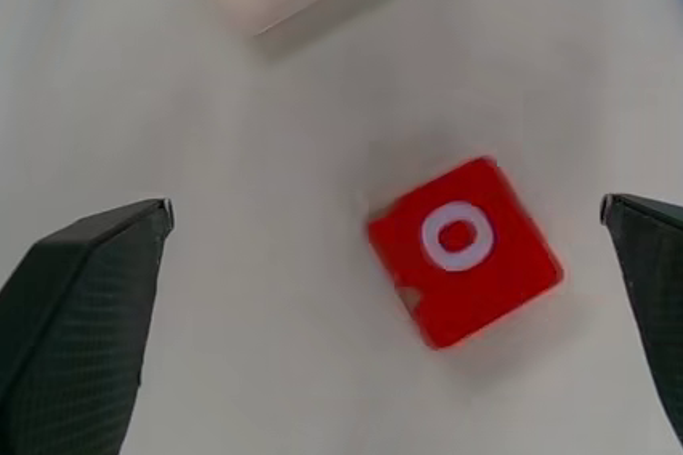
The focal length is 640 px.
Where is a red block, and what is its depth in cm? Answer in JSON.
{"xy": [462, 253], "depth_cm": 14.3}
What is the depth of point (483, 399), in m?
0.146
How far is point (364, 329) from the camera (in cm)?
15.1
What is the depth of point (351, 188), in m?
0.164
